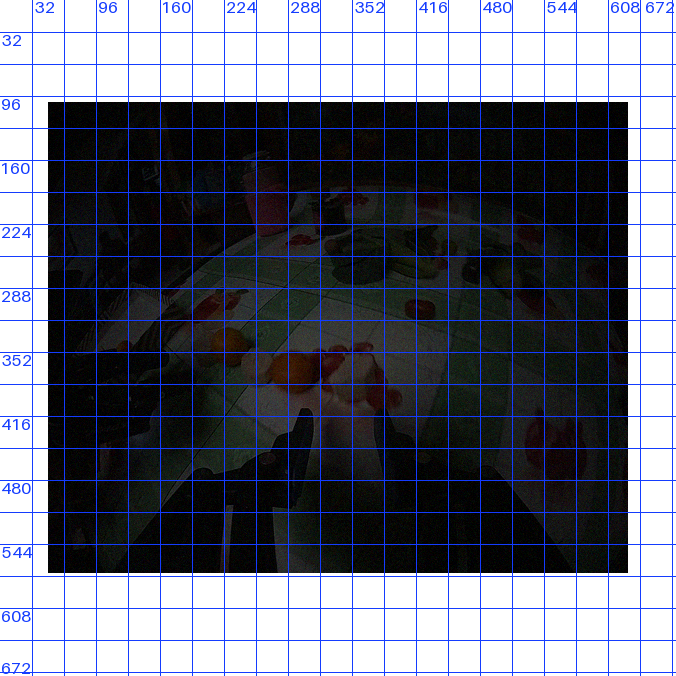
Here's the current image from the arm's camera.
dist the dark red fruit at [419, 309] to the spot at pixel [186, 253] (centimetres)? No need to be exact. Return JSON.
{"value_cm": 339}
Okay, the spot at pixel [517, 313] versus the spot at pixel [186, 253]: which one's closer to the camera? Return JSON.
{"value": "spot at pixel [517, 313]"}
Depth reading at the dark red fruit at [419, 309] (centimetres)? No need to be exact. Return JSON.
{"value_cm": 19}
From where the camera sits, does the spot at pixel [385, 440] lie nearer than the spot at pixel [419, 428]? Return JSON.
{"value": true}
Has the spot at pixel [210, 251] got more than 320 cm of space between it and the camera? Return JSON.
{"value": false}
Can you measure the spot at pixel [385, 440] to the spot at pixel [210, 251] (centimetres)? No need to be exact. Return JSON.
{"value_cm": 212}
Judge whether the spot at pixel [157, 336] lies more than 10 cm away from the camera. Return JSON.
{"value": true}
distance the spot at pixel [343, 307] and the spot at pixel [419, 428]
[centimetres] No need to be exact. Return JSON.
{"value_cm": 14}
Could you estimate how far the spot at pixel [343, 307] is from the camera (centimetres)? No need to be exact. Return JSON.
{"value_cm": 22}
